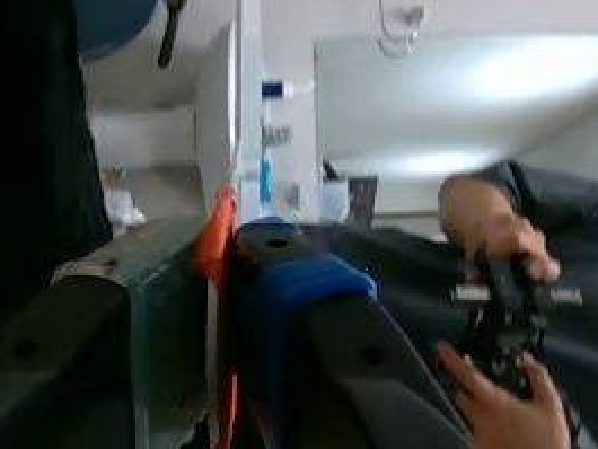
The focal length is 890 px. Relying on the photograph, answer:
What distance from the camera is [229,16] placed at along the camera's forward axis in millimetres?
2630

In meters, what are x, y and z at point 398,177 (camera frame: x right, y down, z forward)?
(0.363, -0.173, 3.235)

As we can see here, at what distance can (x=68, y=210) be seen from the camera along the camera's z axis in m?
0.192

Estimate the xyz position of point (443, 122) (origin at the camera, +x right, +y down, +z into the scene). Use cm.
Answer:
(50.5, -35.5, 309.8)

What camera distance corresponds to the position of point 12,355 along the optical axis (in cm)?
8.4

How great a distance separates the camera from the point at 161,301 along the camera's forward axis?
0.102 metres

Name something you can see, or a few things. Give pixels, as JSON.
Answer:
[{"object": "disc", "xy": [251, 53]}]

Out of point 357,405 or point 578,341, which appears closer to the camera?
point 357,405

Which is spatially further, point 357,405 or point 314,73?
point 314,73

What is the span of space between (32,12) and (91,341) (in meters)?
0.113

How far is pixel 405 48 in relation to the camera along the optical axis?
8.761 ft

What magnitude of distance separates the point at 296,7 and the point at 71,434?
265.1 centimetres

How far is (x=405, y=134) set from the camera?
3.163 meters

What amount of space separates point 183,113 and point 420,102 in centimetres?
88.7

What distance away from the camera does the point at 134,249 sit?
10.8 cm

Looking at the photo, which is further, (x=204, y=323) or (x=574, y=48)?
(x=574, y=48)

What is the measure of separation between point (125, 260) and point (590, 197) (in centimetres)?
104.7

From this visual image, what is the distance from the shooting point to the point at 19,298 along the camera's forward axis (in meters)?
0.172
